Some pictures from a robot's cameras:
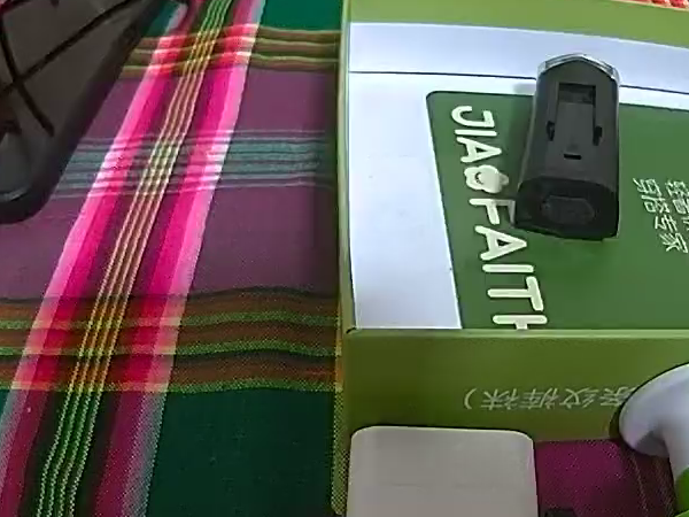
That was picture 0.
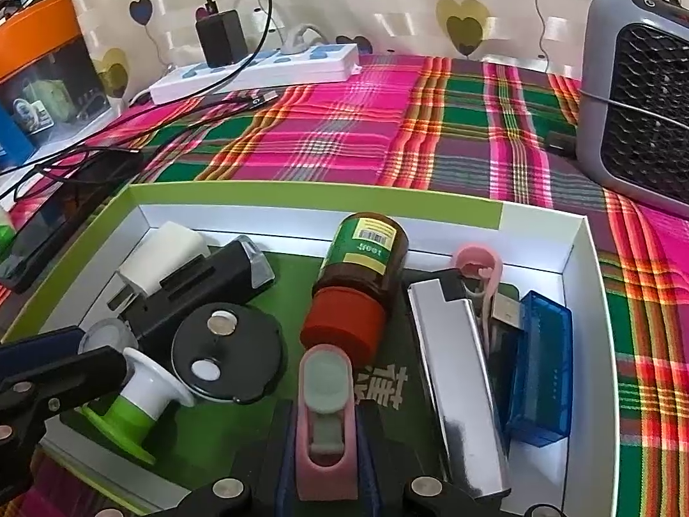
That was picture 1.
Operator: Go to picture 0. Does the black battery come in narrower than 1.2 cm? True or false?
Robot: False.
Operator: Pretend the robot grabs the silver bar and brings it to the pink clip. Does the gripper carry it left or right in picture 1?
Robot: Left.
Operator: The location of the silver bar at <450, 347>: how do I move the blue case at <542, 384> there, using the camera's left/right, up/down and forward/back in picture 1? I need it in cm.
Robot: Left by 3.0 cm / up by 1.2 cm / forward by 0.9 cm.
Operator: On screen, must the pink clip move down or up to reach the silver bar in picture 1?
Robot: Up.
